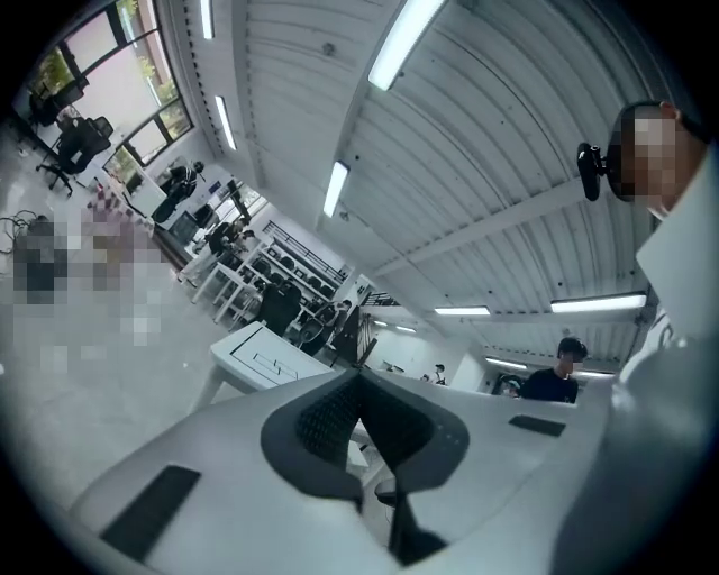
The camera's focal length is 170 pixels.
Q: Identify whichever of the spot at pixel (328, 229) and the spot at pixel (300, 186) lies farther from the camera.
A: spot at pixel (328, 229)
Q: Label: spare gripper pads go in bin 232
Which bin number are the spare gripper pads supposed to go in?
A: The spare gripper pads go in bin 232.
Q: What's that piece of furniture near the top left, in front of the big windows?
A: A black office chair
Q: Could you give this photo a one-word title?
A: Workshop
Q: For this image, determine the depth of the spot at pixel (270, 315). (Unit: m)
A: 1.70
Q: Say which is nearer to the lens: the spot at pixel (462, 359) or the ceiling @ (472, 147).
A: ceiling @ (472, 147)
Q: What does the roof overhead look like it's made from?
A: Corrugated metal, painted white
